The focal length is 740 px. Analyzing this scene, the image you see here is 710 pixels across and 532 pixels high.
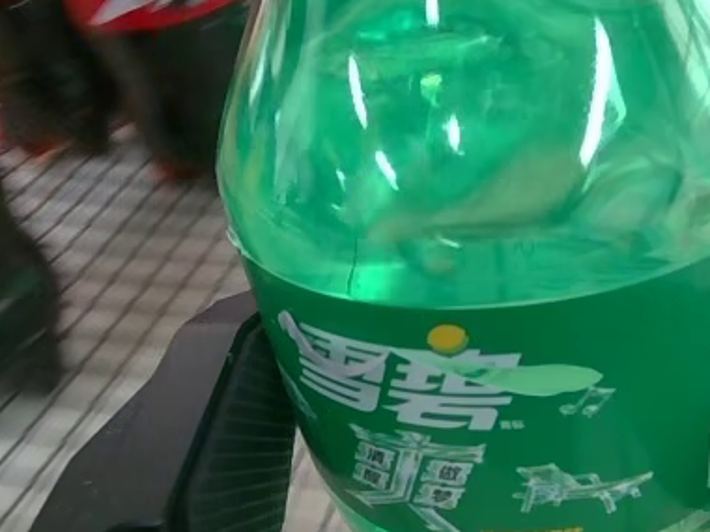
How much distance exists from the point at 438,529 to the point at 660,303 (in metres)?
0.032

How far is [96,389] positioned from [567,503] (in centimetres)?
19.4

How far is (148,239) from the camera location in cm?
28.6

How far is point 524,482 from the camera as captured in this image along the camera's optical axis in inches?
2.59

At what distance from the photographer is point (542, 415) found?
0.061 m

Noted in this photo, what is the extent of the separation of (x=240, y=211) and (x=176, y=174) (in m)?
0.229

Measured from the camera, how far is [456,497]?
0.224ft

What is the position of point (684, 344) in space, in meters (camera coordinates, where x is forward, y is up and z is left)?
(0.060, -0.007, -0.028)

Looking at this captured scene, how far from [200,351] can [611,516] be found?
4.3 centimetres

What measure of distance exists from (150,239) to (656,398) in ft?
0.812

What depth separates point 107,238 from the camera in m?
0.289

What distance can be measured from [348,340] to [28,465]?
182 mm

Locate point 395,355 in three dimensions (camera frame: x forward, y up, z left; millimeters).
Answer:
(61, -7, -3)

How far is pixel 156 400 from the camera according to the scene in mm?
70

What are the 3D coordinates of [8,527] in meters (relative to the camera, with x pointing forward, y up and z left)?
(0.199, -0.067, 0.088)

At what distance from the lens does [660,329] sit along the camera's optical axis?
0.058 metres

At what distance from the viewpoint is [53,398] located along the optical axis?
231 millimetres

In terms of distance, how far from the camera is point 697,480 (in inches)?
2.72
